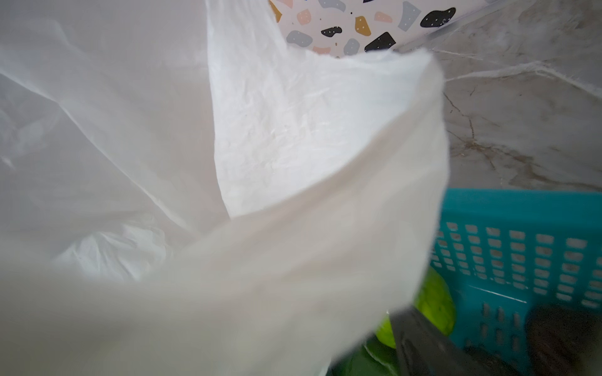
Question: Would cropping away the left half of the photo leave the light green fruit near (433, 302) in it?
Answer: yes

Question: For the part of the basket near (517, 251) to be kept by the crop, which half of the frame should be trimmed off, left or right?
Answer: left

